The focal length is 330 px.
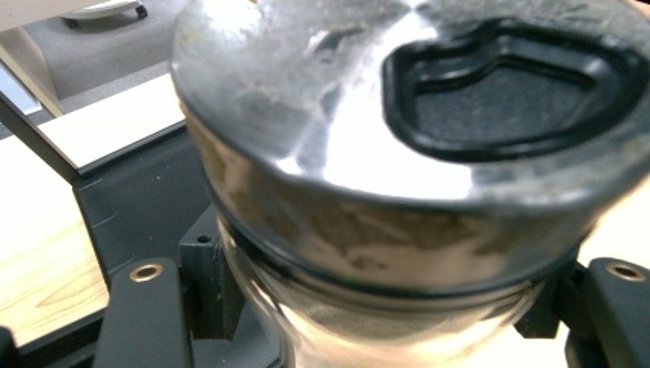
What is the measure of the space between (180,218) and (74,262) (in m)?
0.07

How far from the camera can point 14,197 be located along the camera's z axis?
23.4 cm

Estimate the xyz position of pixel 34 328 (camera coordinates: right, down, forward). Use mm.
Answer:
(-156, 78, 178)

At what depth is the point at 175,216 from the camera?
21.5 cm

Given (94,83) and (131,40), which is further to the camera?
(131,40)

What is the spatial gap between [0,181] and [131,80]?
1379 mm

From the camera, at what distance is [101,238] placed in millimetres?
207

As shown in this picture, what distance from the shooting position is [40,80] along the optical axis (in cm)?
127.5

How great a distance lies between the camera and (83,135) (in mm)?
267

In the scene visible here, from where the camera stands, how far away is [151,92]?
11.72 inches

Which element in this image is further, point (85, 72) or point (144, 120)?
point (85, 72)

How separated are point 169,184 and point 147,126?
2.81 inches

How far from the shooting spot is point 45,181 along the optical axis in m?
0.24

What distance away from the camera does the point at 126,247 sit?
0.663 ft

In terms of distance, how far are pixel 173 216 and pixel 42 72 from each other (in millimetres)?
1642

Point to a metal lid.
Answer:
(399,131)

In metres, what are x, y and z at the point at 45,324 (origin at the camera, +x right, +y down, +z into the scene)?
(-0.152, 0.076, 0.179)

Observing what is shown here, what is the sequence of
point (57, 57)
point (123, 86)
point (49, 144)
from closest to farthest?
point (49, 144)
point (123, 86)
point (57, 57)
